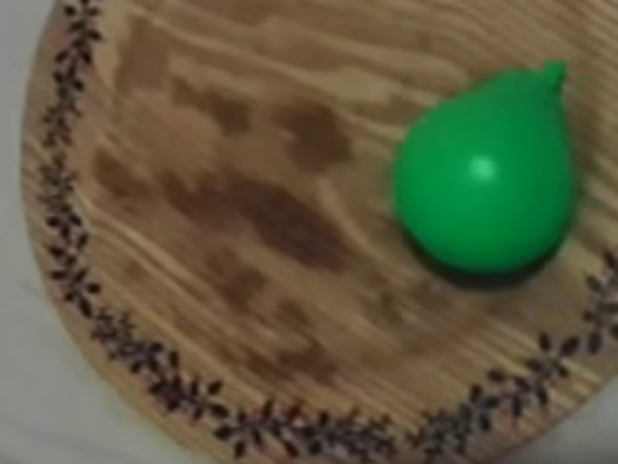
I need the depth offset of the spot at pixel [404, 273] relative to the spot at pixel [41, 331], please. about -69mm
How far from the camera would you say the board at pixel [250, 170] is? about 395mm
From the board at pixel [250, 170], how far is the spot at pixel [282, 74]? about 46mm
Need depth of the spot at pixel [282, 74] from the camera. about 393mm
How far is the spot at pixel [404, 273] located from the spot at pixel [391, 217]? about 25mm
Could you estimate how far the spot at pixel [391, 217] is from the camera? about 370mm
